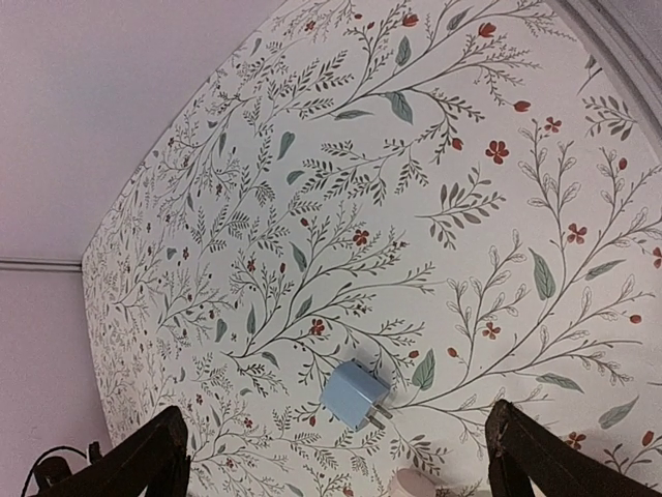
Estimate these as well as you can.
- L/R offset to the plug at (353,393) from the tips?
- Probably 15 mm right.
- gripper pushed 200 mm where it points... still short of the plug at (353,393)?
- No.
